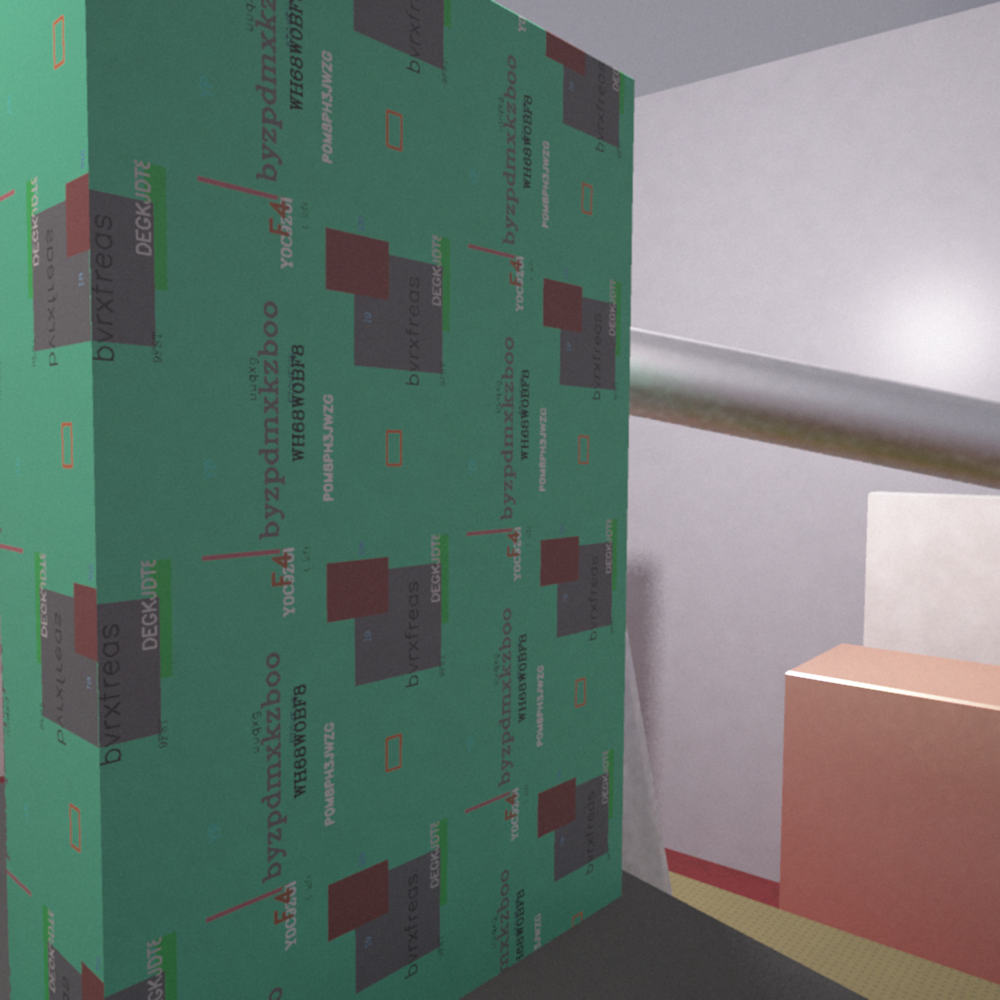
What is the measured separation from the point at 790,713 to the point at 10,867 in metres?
1.285

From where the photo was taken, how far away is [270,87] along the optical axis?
0.201 metres

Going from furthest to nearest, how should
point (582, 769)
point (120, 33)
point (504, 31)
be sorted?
point (582, 769) → point (504, 31) → point (120, 33)

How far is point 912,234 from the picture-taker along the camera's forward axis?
94.56 inches

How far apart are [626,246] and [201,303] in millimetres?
166

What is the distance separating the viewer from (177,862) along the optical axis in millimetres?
193

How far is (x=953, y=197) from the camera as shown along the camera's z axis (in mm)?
2338

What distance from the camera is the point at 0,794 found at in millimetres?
413

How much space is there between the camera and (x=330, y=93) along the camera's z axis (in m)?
0.213

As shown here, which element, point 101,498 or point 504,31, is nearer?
point 101,498

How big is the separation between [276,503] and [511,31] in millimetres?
159

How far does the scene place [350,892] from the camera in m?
0.229

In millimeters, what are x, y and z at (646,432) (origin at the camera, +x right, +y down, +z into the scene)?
(490, -226, 2916)

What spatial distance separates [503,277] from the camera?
10.27 inches

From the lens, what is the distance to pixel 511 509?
268mm

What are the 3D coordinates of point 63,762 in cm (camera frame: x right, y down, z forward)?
(-9.6, 5.8, 19.2)

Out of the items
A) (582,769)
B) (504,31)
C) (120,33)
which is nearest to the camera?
(120,33)

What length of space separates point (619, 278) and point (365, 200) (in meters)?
0.112

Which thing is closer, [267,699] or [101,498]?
[101,498]

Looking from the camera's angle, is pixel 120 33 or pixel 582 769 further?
pixel 582 769

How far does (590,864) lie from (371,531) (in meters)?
0.158

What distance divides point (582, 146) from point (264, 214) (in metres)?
0.127

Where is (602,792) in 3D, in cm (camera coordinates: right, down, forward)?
(3.6, 10.4, 31.0)
